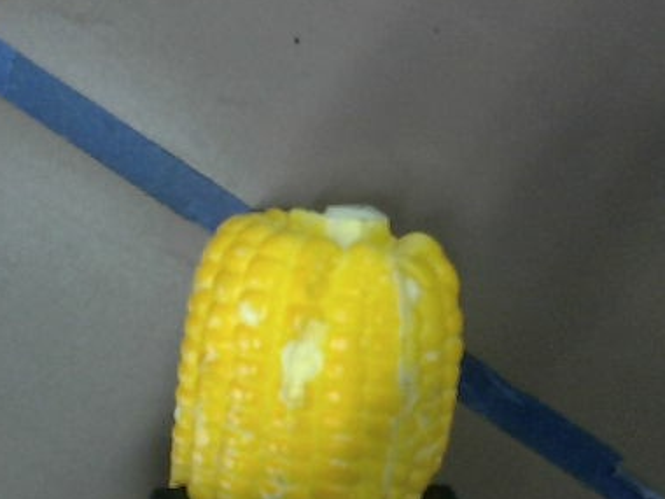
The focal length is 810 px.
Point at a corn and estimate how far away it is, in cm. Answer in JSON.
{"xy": [322, 347], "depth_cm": 12.7}
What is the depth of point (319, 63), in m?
0.17
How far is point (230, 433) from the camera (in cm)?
13.3
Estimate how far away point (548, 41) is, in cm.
17.0
